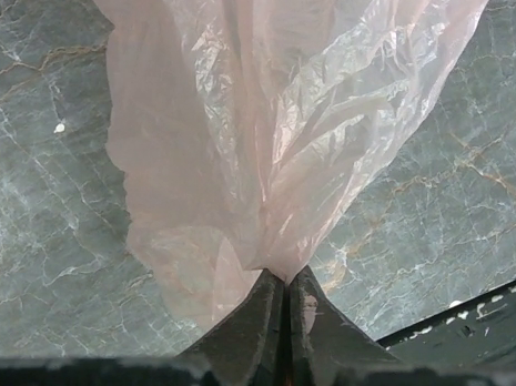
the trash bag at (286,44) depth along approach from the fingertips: 1.8 inches
